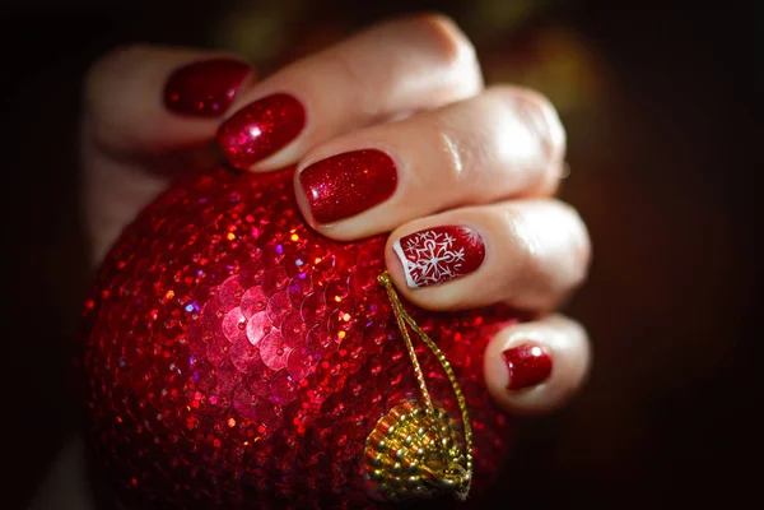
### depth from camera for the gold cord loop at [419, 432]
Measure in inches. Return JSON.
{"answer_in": 9.5}

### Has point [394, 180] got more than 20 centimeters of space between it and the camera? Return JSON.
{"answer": true}

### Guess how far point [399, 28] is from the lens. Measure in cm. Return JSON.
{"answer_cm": 30.1}

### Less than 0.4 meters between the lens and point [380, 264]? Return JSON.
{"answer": true}

